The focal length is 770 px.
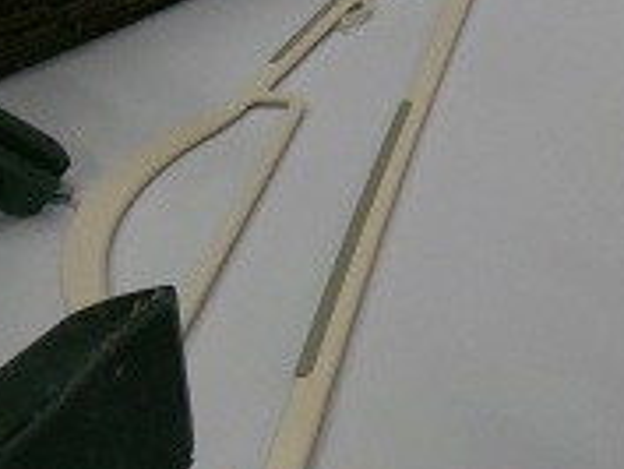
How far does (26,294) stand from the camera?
298 mm

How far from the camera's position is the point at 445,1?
15.81 inches

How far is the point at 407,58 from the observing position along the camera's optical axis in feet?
1.21

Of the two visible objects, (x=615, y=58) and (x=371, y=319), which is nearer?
(x=371, y=319)

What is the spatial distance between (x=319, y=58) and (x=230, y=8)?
0.258 ft

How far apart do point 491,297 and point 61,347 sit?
0.19 meters

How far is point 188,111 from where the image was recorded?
369mm

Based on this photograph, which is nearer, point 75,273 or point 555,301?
point 555,301

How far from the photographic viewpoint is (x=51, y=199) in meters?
0.33

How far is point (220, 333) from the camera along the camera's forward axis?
0.871 ft

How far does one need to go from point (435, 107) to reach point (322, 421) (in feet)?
0.53

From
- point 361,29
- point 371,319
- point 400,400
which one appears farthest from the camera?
point 361,29

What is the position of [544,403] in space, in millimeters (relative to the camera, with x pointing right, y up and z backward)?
(69, -50, -218)

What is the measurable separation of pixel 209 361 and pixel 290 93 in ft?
0.49

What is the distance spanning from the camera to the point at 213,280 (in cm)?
28.4

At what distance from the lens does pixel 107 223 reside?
317 mm

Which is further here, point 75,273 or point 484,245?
point 75,273

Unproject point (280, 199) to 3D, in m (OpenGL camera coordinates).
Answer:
(-0.011, 0.014, -0.311)

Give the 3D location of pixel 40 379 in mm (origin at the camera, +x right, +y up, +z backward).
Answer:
(-24, -13, -76)

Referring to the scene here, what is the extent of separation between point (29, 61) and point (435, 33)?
20.4 cm

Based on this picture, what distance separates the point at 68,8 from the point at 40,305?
18.4cm

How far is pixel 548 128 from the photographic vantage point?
311 millimetres

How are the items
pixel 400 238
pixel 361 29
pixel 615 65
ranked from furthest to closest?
pixel 361 29
pixel 615 65
pixel 400 238
